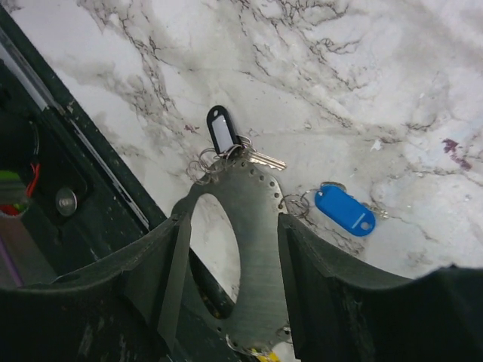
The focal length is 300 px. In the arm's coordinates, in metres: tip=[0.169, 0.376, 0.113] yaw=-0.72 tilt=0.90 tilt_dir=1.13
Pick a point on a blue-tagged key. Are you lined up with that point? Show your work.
Blue-tagged key: at (334, 203)
Going straight down, the gripper lands at: (278, 204)
Error right in the image ~ 0.044 m
Error up in the image ~ 0.001 m
Image right, in the arm's axes = (cos(yaw), sin(yaw)) = (cos(-0.72), sin(-0.72)) = (0.752, -0.659)
Image up, in the arm's axes = (-sin(yaw), cos(yaw)) = (0.659, 0.752)
Move = error right * image right + error up * image up = 0.044 * (0.752, -0.659) + 0.001 * (0.659, 0.752) = (0.034, -0.028) m
Goal = tip + move = (0.169, 0.376) + (0.034, -0.028) = (0.203, 0.348) m
Length of the move = sqrt(0.034**2 + (-0.028)**2) = 0.044 m
Lined up (within 0.02 m)? 0.044 >= 0.02, so no
